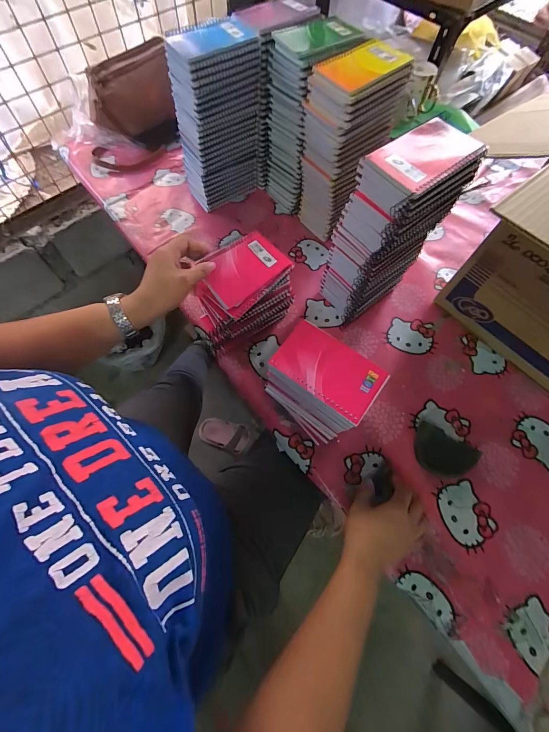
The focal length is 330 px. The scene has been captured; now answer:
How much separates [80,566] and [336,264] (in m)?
0.52

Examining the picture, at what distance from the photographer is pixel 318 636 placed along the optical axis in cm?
35.8

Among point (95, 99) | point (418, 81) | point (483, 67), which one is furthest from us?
point (483, 67)

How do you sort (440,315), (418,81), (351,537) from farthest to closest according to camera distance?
(418,81)
(440,315)
(351,537)

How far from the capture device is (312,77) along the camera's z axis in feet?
1.54

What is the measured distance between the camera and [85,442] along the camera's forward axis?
0.26 metres

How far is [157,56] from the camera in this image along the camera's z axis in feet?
2.34

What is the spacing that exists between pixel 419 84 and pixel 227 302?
2.683 ft

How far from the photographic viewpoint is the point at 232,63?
1.626ft

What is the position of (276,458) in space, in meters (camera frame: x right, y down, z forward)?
(0.002, 0.150, 0.562)

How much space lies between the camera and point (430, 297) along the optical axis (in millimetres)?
644

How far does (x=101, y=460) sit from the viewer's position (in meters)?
0.26

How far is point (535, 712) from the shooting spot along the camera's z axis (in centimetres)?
42.5

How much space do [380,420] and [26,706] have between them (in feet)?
1.64

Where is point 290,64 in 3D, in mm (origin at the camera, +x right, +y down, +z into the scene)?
(25, -476, 489)

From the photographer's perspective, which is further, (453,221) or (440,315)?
(453,221)

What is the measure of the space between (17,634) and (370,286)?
0.53m

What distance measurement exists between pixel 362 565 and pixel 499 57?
164.4 centimetres

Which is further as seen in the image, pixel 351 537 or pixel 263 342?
pixel 263 342

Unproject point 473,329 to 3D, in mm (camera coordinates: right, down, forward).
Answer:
(356, -70, 605)

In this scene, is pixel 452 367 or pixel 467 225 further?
pixel 467 225

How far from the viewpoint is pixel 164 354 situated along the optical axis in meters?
1.30

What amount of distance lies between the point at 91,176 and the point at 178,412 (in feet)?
2.00
